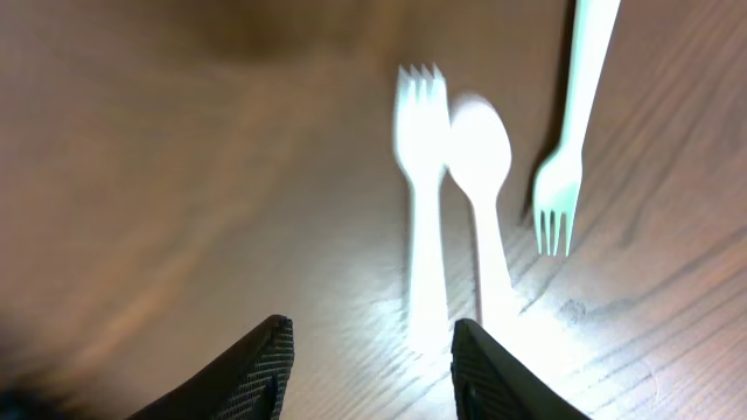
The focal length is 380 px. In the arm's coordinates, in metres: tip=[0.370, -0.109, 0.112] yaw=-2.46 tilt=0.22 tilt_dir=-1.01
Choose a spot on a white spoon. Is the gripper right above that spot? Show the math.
White spoon: at (479, 158)
Spot straight below the gripper: (365, 225)
Offset right in the picture ≈ 0.061 m
Offset up in the picture ≈ 0.039 m
Picture right, in the arm's axes = (cos(yaw), sin(yaw)) = (cos(-2.46), sin(-2.46)) = (-0.777, -0.630)
Picture up, in the arm's axes = (-sin(yaw), cos(yaw)) = (0.630, -0.777)
Move = offset right · picture right + offset up · picture up = 0.061 · (-0.777, -0.630) + 0.039 · (0.630, -0.777) = (-0.023, -0.069) m
Target = tip + move = (0.370, -0.109) + (-0.023, -0.069) = (0.347, -0.178) m
Distance to move = √((-0.023)² + (-0.069)²) = 0.073 m
Lined up (within 0.02 m)? 0.073 ≥ 0.02, so no
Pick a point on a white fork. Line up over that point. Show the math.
White fork: at (421, 106)
Spot straight below the gripper: (365, 225)
Offset right in the picture ≈ 0.029 m
Offset up in the picture ≈ 0.065 m
Picture right, in the arm's axes = (cos(yaw), sin(yaw)) = (cos(-2.46), sin(-2.46)) = (-0.777, -0.630)
Picture up, in the arm's axes = (-sin(yaw), cos(yaw)) = (0.630, -0.777)
Move = offset right · picture right + offset up · picture up = 0.029 · (-0.777, -0.630) + 0.065 · (0.630, -0.777) = (0.018, -0.069) m
Target = tip + move = (0.370, -0.109) + (0.018, -0.069) = (0.388, -0.178) m
Distance to move = √(0.018² + (-0.069)²) = 0.071 m
Lined up before the move (within 0.02 m)? 0.071 ≥ 0.02, so no
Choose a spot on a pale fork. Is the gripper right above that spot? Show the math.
Pale fork: at (562, 169)
Spot straight below the gripper: (365, 225)
Offset right in the picture ≈ 0.105 m
Offset up in the picture ≈ 0.033 m
Picture right, in the arm's axes = (cos(yaw), sin(yaw)) = (cos(-2.46), sin(-2.46)) = (-0.777, -0.630)
Picture up, in the arm's axes = (-sin(yaw), cos(yaw)) = (0.630, -0.777)
Move = offset right · picture right + offset up · picture up = 0.105 · (-0.777, -0.630) + 0.033 · (0.630, -0.777) = (-0.061, -0.092) m
Target = tip + move = (0.370, -0.109) + (-0.061, -0.092) = (0.309, -0.201) m
Distance to move = √((-0.061)² + (-0.092)²) = 0.110 m
Lined up (within 0.02 m)? 0.110 ≥ 0.02, so no
